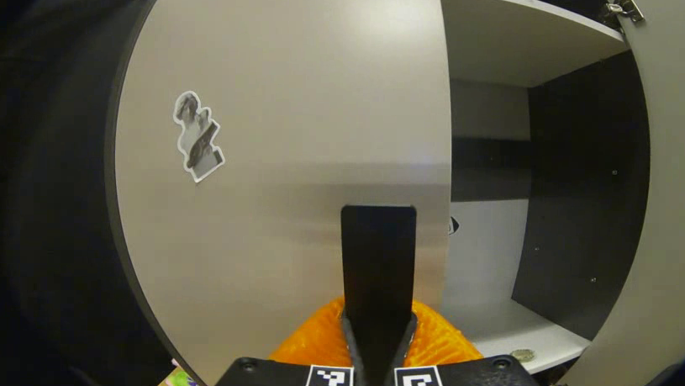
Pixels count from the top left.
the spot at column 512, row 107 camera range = 372 millimetres.
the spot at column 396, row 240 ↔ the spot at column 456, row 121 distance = 355 millimetres.
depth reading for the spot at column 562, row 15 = 122 millimetres.
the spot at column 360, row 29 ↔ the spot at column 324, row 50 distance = 28 millimetres.
